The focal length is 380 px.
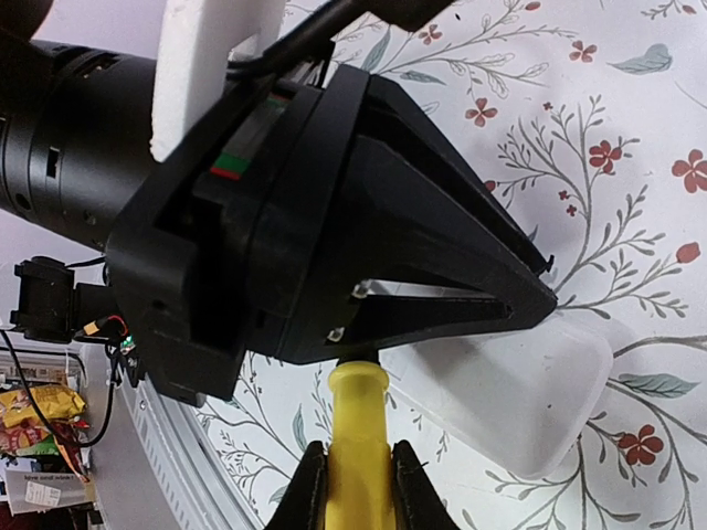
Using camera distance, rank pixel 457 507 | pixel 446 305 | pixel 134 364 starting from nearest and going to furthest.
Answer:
1. pixel 446 305
2. pixel 457 507
3. pixel 134 364

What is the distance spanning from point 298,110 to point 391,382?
0.108 m

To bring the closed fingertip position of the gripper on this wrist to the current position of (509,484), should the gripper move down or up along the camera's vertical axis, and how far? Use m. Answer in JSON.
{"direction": "down", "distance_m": 0.031}

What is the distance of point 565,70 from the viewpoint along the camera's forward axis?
0.415 ft

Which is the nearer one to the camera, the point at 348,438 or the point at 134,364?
the point at 348,438

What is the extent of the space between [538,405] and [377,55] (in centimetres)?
19.4

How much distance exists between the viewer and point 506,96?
0.470 ft

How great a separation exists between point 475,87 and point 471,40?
0.030 metres

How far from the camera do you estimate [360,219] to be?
63mm

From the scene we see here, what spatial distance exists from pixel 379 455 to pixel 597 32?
17.7 centimetres

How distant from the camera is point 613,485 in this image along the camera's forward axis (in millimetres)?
94

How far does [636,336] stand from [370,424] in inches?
3.63

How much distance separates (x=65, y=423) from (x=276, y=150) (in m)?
0.745

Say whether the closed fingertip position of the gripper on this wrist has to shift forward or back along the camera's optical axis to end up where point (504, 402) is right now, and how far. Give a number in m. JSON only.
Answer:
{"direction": "forward", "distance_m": 0.019}

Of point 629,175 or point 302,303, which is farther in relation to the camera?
point 629,175

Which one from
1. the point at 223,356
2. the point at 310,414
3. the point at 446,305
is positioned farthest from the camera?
the point at 310,414

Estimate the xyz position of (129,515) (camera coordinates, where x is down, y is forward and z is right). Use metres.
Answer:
(0.337, 0.364, -0.302)

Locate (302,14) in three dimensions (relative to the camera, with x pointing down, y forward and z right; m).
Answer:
(-0.201, 0.258, -0.043)

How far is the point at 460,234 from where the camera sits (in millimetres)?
75

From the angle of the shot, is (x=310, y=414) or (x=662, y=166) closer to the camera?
(x=662, y=166)

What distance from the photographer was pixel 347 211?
0.062m

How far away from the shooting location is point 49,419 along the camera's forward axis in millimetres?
481

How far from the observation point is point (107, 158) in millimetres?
65

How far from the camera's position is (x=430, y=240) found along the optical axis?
70mm

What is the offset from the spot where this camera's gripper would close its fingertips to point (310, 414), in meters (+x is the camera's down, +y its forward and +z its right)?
(0.027, 0.094, -0.025)

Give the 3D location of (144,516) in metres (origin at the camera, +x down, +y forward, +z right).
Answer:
(0.299, 0.327, -0.250)

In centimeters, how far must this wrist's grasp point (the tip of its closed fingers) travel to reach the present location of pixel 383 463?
1.5
